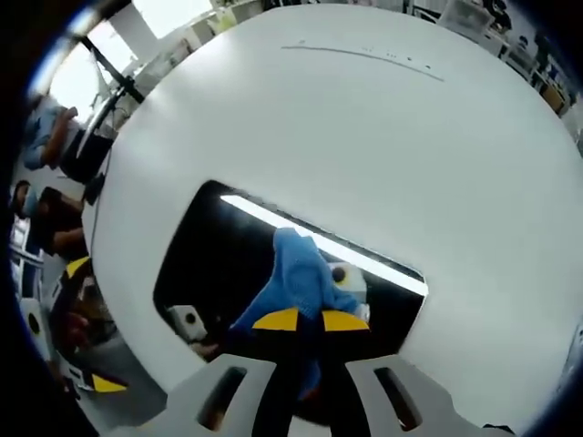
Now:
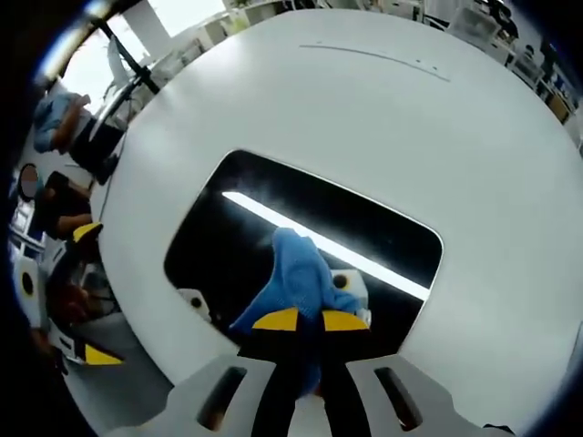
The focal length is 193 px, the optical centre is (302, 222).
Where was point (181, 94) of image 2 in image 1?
[170, 98]
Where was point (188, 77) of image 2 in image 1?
[176, 79]
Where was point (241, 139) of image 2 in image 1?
[226, 152]
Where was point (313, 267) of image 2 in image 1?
moved
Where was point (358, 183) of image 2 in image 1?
[345, 203]
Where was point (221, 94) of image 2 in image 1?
[208, 99]
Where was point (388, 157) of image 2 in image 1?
[379, 172]
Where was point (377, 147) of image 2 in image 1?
[367, 160]
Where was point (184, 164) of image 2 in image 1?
[172, 177]
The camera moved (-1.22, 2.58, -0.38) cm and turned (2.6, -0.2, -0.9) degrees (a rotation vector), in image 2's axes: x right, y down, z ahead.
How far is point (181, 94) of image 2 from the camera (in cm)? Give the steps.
In image 1: (170, 98)
Lens distortion: too large to triangulate
Depth by eye ~ 30.9 cm
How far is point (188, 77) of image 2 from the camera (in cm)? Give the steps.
In image 1: (176, 79)
Lens distortion: too large to triangulate
Depth by eye ~ 34.7 cm
